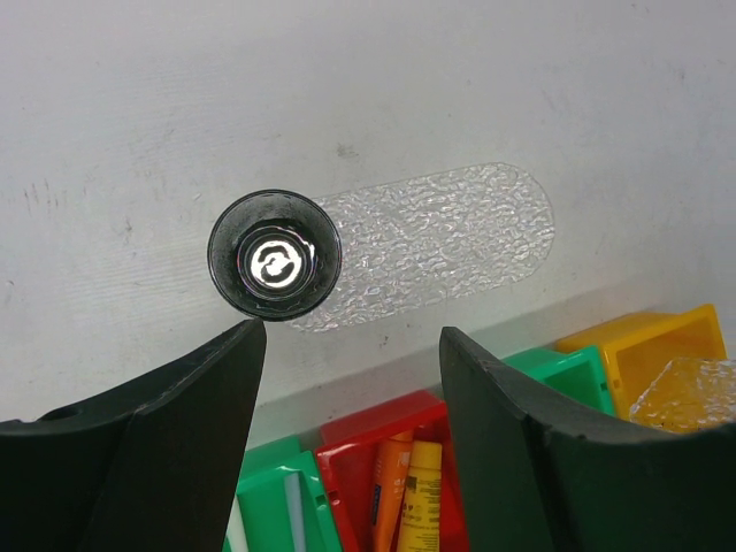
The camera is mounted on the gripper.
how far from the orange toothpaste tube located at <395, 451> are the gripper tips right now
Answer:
0.262 meters
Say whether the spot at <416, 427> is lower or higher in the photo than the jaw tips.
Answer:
lower
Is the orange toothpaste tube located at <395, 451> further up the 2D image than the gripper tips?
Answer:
no
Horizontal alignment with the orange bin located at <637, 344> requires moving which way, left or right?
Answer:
right
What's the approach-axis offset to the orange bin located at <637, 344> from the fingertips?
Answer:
0.127 meters
